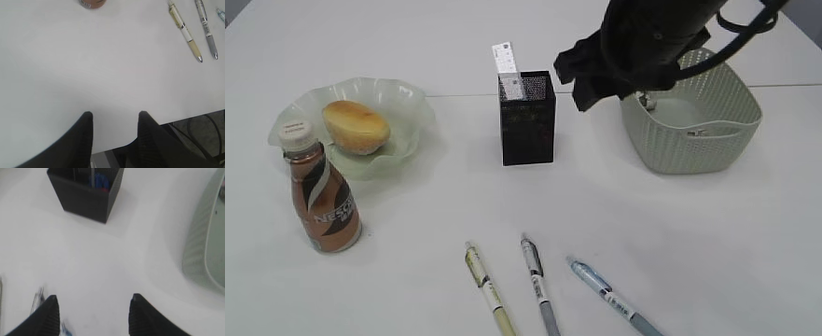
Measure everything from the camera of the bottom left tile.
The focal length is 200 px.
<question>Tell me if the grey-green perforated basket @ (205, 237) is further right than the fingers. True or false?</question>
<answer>True</answer>
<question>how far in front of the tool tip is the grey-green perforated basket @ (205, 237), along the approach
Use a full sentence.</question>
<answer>Counting only the direction the gripper points, the grey-green perforated basket @ (205, 237) is ahead of the jaw tips by 10.4 cm.</answer>
